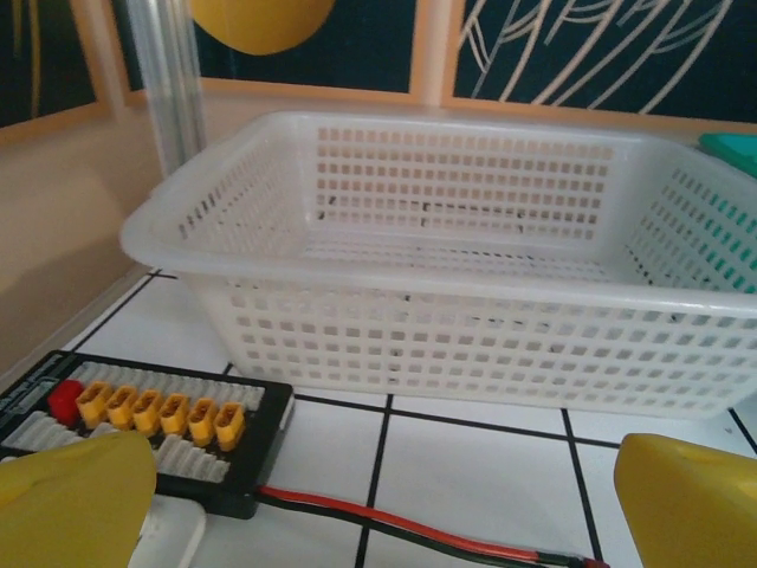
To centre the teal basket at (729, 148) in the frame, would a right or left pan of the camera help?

right

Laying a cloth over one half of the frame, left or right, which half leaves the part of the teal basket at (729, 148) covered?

right

